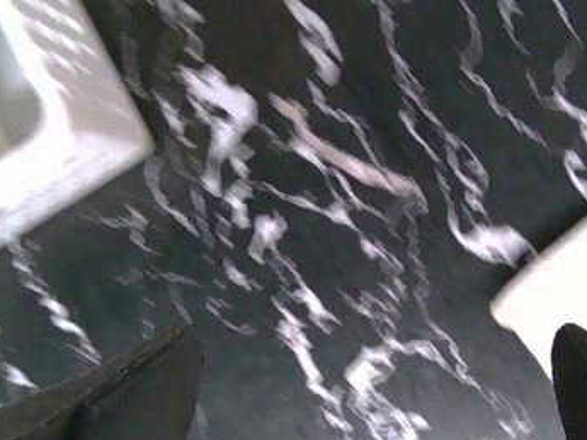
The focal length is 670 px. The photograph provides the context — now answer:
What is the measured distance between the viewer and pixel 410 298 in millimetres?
293

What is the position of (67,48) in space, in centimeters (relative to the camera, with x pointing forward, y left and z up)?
(28.1, 8.8, 6.8)

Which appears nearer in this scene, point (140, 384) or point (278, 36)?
point (140, 384)

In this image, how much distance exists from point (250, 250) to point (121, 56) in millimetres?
111

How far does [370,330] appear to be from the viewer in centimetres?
29.8

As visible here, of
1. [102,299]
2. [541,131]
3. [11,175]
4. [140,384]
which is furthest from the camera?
[102,299]

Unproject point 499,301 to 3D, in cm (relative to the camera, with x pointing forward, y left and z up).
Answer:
(26.5, -8.4, -3.3)

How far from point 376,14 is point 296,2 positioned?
0.037 metres

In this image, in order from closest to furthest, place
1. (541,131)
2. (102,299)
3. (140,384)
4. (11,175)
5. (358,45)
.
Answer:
(140,384) → (11,175) → (541,131) → (358,45) → (102,299)

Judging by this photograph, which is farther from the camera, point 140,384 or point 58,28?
point 58,28

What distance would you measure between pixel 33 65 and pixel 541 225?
0.205 meters

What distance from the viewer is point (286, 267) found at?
1.014ft

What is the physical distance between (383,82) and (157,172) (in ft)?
0.375

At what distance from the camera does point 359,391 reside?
11.78 inches

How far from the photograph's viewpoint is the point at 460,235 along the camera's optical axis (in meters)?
0.287

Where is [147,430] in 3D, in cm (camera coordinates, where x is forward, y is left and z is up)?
(11.8, 2.5, -3.6)

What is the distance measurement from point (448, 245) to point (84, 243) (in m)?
0.175

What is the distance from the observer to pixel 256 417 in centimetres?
31.3

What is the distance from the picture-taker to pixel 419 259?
29.2 cm

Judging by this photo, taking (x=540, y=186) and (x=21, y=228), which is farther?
(x=21, y=228)

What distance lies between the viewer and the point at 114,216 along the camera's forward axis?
13.11 inches

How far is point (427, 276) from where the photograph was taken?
29.1cm

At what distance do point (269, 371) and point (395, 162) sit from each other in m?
0.112
